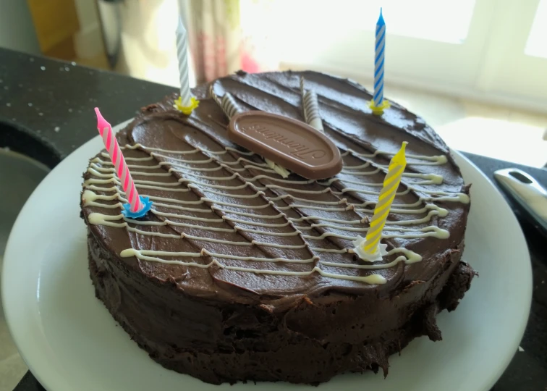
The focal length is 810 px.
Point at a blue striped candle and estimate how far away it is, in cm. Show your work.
Position in the image: (379, 67)
Opposite edges: (378, 114), (380, 8)
Span in the image = sqrt((380 - 378)**2 + (114 - 8)**2) = 106 px
Physical span ~ 6.5 cm
Depth = focal length * physical span / span in the image = 810 * 6.5 / 106 = 49.7 cm
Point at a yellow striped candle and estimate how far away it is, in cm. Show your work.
Position in the image: (384, 202)
Opposite edges: (367, 254), (404, 143)
Span in the image = sqrt((404 - 367)**2 + (254 - 143)**2) = 117 px
Physical span ~ 5.5 cm
Depth = focal length * physical span / span in the image = 810 * 5.5 / 117 = 38.1 cm
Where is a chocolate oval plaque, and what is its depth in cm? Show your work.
Position in the image: (287, 144)
Opposite edges: (231, 121), (341, 166)
Span in the image = sqrt((341 - 231)**2 + (166 - 121)**2) = 119 px
Physical span ~ 6.9 cm
Depth = focal length * physical span / span in the image = 810 * 6.9 / 119 = 47.0 cm
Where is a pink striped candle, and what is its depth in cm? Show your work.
Position in the image: (119, 162)
Opposite edges: (95, 107), (138, 211)
Span in the image = sqrt((138 - 95)**2 + (211 - 107)**2) = 113 px
Physical span ~ 5.5 cm
Depth = focal length * physical span / span in the image = 810 * 5.5 / 113 = 39.4 cm
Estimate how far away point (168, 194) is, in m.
0.438
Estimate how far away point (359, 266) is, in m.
0.402
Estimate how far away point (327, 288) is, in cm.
38.7
